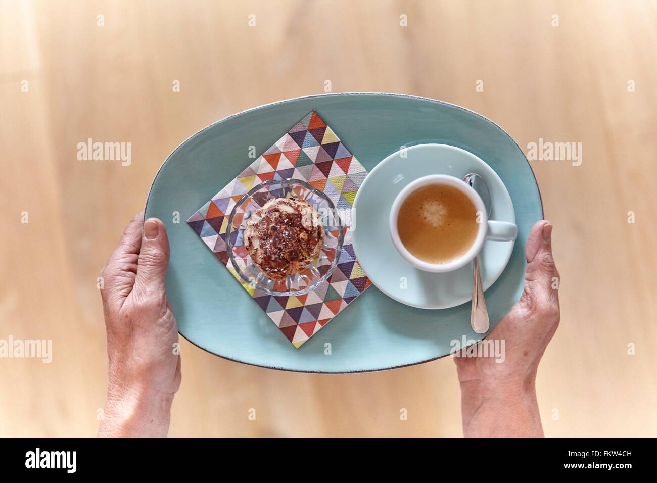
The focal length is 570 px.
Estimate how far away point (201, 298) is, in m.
0.489
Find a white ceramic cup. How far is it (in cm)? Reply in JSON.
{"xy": [481, 233], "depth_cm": 43.8}
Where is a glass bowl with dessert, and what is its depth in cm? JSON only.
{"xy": [284, 238], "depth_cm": 46.7}
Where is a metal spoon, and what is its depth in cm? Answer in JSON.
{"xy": [477, 287], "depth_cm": 45.9}
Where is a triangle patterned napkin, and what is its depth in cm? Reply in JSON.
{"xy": [321, 174], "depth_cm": 48.2}
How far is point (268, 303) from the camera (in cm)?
48.7
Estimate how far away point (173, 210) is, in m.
0.483
